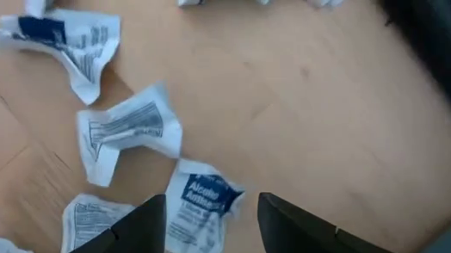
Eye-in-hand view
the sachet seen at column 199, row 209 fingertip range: 0.015 meters.
